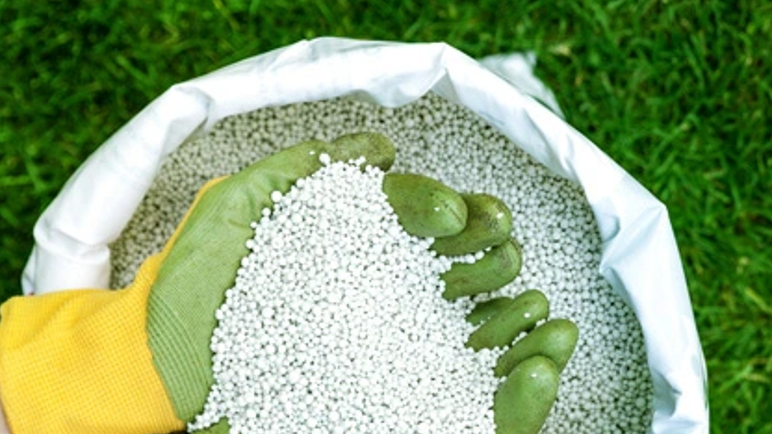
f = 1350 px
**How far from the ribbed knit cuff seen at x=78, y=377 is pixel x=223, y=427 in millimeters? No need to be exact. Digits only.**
62

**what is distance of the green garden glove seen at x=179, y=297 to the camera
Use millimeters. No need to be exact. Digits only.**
555

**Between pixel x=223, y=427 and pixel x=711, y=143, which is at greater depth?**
pixel x=711, y=143

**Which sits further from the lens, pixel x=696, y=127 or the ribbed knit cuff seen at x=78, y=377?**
pixel x=696, y=127

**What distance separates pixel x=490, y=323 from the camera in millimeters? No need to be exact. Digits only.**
580

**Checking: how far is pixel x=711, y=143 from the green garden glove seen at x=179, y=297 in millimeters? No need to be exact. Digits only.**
286

